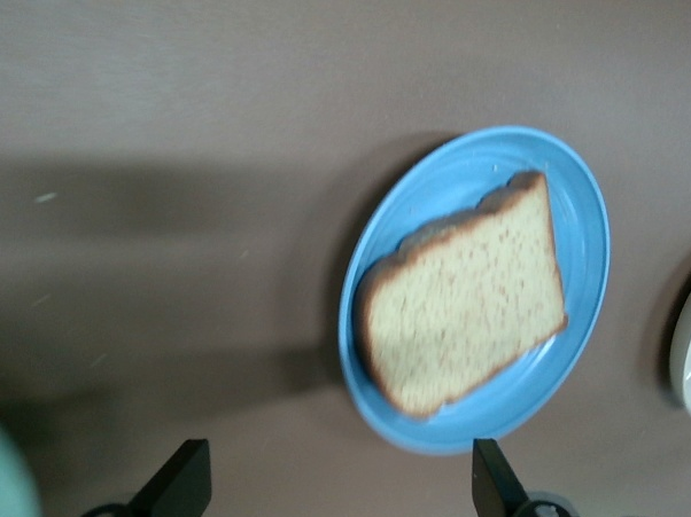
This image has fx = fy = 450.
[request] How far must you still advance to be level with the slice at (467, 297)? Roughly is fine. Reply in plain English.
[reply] To be level with the slice at (467, 297), the gripper must still advance 10 centimetres.
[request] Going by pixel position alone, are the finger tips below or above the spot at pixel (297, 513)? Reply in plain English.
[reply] In the picture, the finger tips are above the spot at pixel (297, 513).
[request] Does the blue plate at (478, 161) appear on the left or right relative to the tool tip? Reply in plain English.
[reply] Relative to the end effector, the blue plate at (478, 161) falls on the right.
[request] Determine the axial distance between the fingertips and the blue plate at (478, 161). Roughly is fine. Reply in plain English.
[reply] For the fingertips to be even with the blue plate at (478, 161), the arm must advance 10 centimetres.
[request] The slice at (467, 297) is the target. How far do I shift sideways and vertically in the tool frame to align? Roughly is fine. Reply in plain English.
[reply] In the gripper's frame, pointing the fingers straight at the slice at (467, 297) calls for a shift of 7 centimetres to the right and 4 centimetres up.
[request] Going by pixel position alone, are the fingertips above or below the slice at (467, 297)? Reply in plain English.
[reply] In the image, the fingertips are below the slice at (467, 297).
